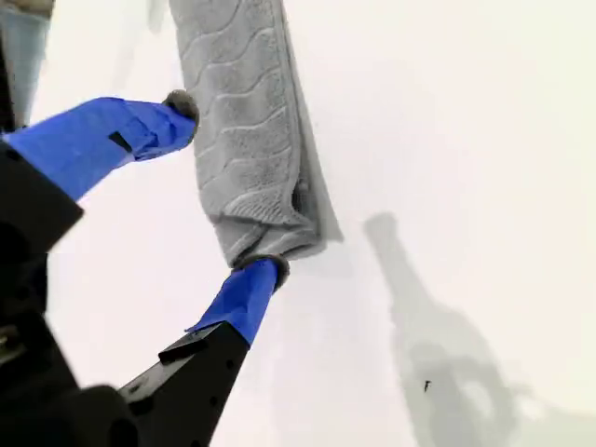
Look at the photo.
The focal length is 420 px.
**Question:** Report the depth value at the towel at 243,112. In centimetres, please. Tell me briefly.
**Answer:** The camera is separated from the towel at 243,112 by 24.8 centimeters.

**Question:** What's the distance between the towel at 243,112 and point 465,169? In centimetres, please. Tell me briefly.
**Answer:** Taking depth into account, the towel at 243,112 and point 465,169 are 13.3 centimeters apart.

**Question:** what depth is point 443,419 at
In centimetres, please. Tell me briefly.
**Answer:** In this image, the depth of point 443,419 is roughly 17.8 centimeters.

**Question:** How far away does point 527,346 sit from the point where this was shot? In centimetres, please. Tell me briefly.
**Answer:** From the lens, point 527,346 is about 15.5 centimeters away.

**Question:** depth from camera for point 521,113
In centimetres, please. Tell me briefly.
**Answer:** From the lens, point 521,113 is about 15.7 centimeters away.

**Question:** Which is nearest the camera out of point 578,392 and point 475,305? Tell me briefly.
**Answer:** Comparing how far point 578,392 and point 475,305 are from the camera, the nearer is point 578,392.

